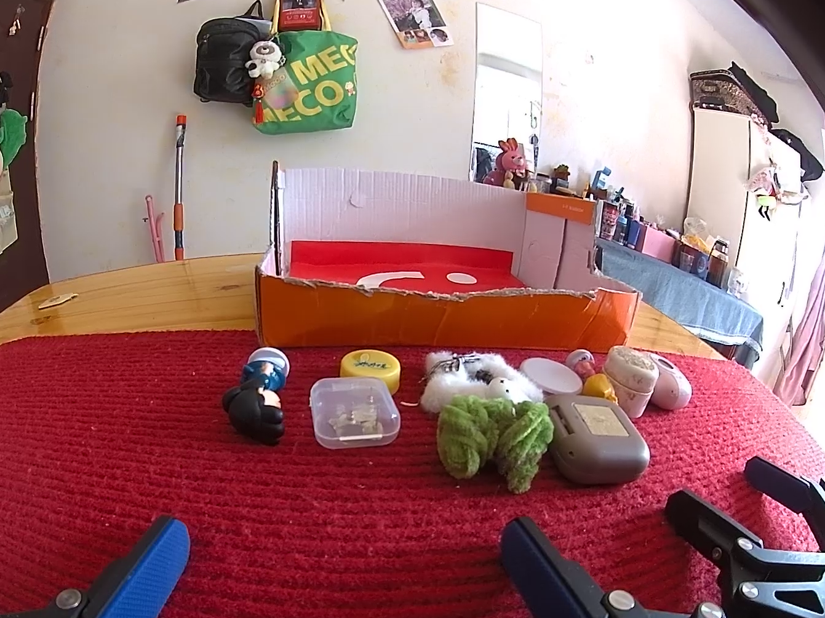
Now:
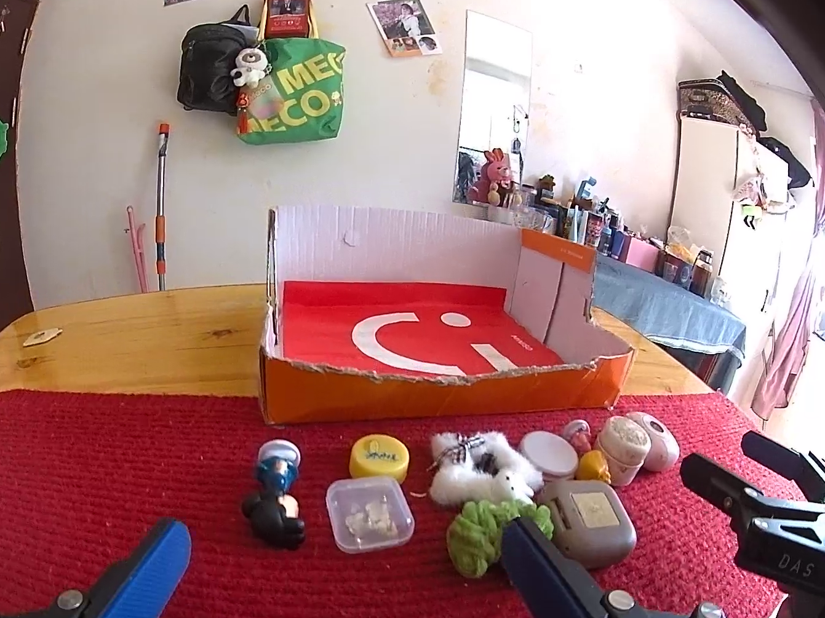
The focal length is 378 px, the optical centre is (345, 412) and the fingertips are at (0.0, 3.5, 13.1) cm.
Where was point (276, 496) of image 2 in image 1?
[257, 387]
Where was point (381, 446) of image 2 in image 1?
[371, 357]
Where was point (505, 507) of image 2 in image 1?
[498, 401]
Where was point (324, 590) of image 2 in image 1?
[299, 482]
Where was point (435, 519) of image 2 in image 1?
[426, 426]
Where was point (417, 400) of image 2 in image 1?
[411, 320]
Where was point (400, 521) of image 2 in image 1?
[385, 417]
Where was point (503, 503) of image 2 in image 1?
[496, 398]
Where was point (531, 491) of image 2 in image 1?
[529, 400]
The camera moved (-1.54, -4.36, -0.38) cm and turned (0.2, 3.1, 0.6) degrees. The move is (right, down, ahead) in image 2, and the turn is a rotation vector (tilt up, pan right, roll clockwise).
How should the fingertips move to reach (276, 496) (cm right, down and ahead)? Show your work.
Same point in image 1: (257, 387)
Lens distortion: small
With the camera's turn undone = (257, 387) rotated by (-0.2, -3.1, -0.6) degrees = (235, 389)
Shift in y = 389 - 496 = -107 px
Pixels from centre = 389 - 412 = -23 px
Depth = (focal length * move down - pixels from centre * move ahead) / shift = (378 * (-4.36) - (-23) * (-0.38)) / (-107) = (-1648.08 - 8.74) / (-107) = -1656.82 / (-107) = 15.5 cm
Right of the camera ≈ -2.9 cm
Down from the camera ≈ 3.6 cm
Offset = (right, down, depth) - fingertips = (-2.9, 3.6, 15.5) - (0.0, 3.5, 13.1) = (-2.9, 0.1, 2.4) cm
Between the fingers? no
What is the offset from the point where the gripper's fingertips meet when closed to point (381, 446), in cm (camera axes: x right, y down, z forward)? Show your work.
Same point in image 1: (371, 357)
Lens distortion: small
With the camera's turn undone = (371, 357) rotated by (-0.2, -3.1, -0.6) degrees = (350, 358)
Shift in y = 358 - 446 = -88 px
Pixels from centre = 358 - 412 = -54 px
Depth = (focal length * move down - pixels from centre * move ahead) / shift = (378 * (-4.36) - (-54) * (-0.38)) / (-88) = (-1648.08 - 20.52) / (-88) = -1668.6 / (-88) = 19.0 cm
Right of the camera = (x - centre x) * depth / focal length = (381 - 345) * 19.0 / 378 = 1.8 cm
Down from the camera = (y - centre y) * depth / focal length = (446 - 412) * 19.0 / 378 = 1.7 cm
Offset = (right, down, depth) - fingertips = (1.8, 1.7, 19.0) - (0.0, 3.5, 13.1) = (1.8, -1.8, 5.9) cm
Between the fingers? no
